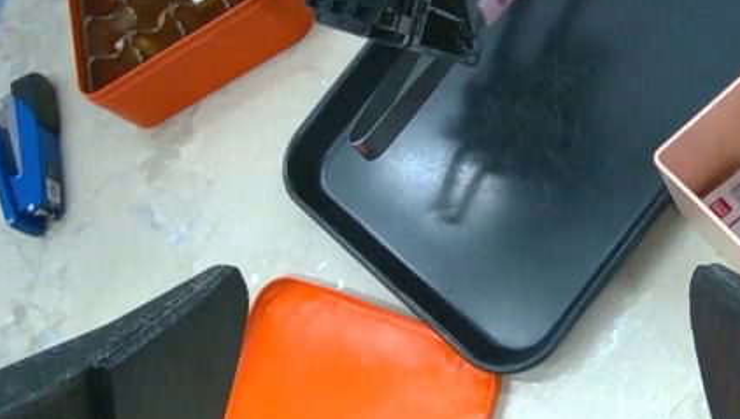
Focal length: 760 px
Report the depth value at pixel column 142, row 118. Give it in metres. Number only. -> 0.642
How far is pixel column 142, row 118 located from pixel column 500, row 214 (metres)? Number only. -> 0.322
Which of pixel column 500, row 214 and pixel column 726, row 204 is the camera farther from? -> pixel column 500, row 214
Find the distance between pixel column 495, row 204 and the camera. Give it in metres. Number only. -> 0.477
Which would the camera see as farther away: pixel column 64, row 228 or pixel column 276, row 151? -> pixel column 64, row 228
Looking at this photo, what's the depth of pixel column 269, row 393 (metres)? Number only. -> 0.515
